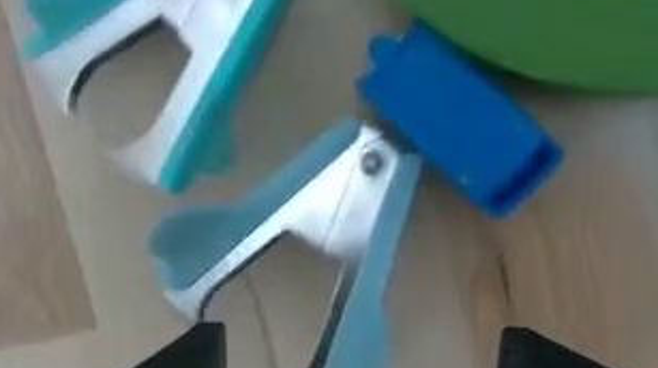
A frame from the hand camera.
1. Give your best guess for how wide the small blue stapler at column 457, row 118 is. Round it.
2 cm
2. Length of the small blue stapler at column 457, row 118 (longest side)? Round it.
4 cm
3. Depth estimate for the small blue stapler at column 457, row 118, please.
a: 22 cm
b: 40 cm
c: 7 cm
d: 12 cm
d
